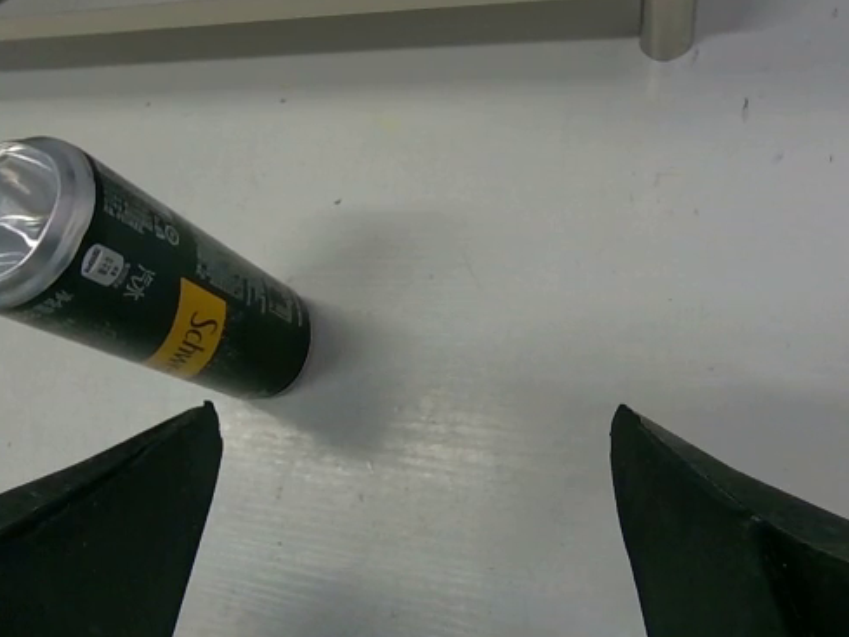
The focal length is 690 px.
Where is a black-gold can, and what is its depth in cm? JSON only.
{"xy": [52, 243], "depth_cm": 18.9}
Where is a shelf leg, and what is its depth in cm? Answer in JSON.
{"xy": [667, 13], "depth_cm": 29.1}
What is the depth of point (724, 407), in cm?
26.5
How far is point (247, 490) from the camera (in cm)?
30.9
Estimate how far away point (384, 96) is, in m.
0.356
